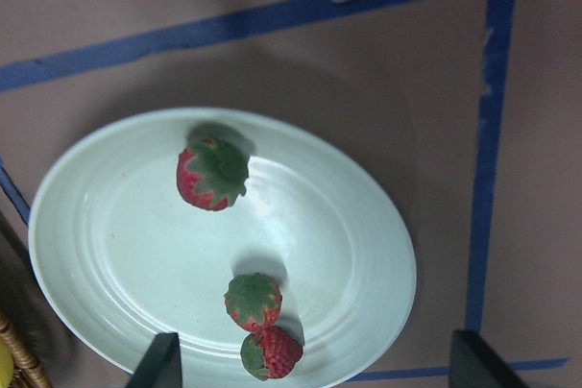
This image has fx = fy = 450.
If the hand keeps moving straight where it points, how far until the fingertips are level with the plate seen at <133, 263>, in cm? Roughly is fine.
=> 9 cm
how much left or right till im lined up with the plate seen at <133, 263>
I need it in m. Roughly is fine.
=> left: 0.10 m
